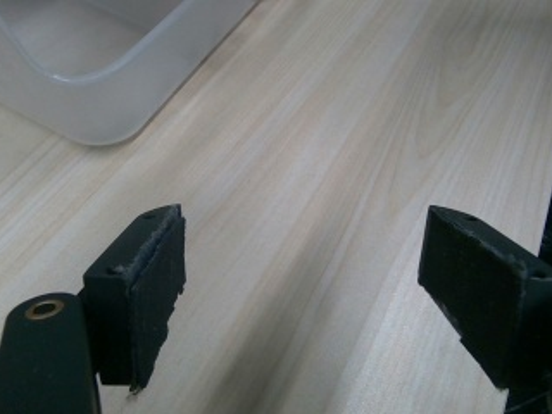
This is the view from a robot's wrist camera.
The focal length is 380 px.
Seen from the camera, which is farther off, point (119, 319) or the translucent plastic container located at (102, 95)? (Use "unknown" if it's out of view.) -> translucent plastic container located at (102, 95)
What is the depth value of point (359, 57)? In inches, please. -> 9.0
